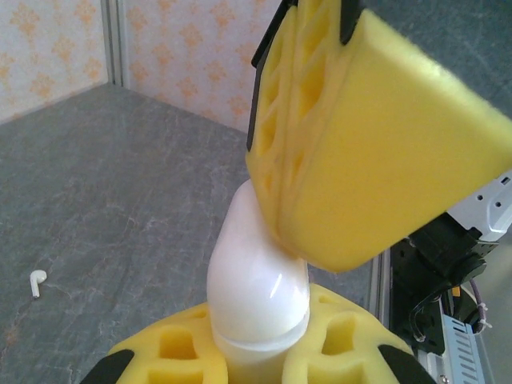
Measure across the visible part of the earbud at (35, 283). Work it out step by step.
Actual size ~ 2.7 cm
Edge pixels: (32, 293), (40, 270)
Size in pixels = sqrt((40 - 32)**2 + (293 - 270)**2) = 24 px
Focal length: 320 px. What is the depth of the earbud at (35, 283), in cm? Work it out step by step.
Distance from the camera = focal length * actual size / size in pixels = 320 * 2.7 / 24 = 36.0 cm
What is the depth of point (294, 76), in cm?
6.7
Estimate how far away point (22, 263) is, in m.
0.384
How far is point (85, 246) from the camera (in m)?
0.420
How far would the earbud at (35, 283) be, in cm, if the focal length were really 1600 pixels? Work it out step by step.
Distance from the camera = focal length * actual size / size in pixels = 1600 * 2.7 / 24 = 180.0 cm
